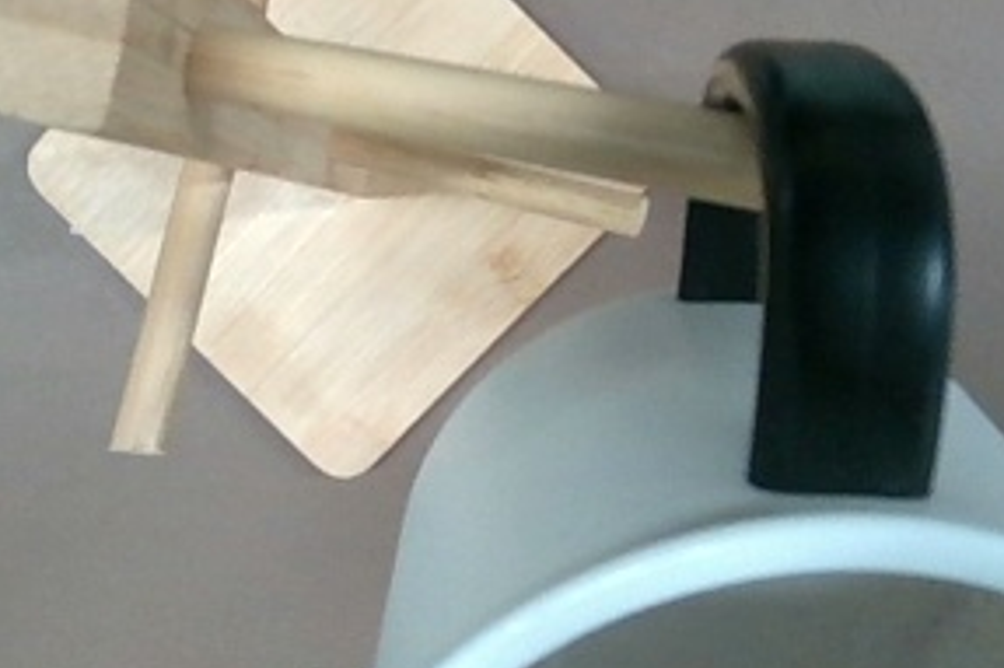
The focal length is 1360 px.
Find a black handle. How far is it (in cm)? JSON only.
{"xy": [848, 250], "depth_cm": 10.8}
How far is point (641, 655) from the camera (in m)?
0.20
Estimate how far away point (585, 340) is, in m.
0.17
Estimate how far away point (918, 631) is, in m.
0.19
